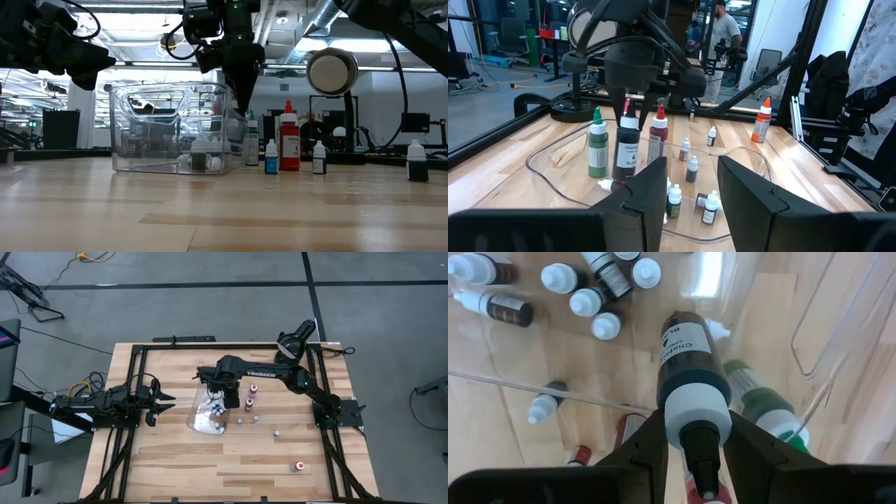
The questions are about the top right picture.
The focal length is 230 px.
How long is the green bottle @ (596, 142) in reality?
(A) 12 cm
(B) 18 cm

A

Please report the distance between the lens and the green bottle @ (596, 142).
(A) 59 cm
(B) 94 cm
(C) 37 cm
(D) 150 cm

C

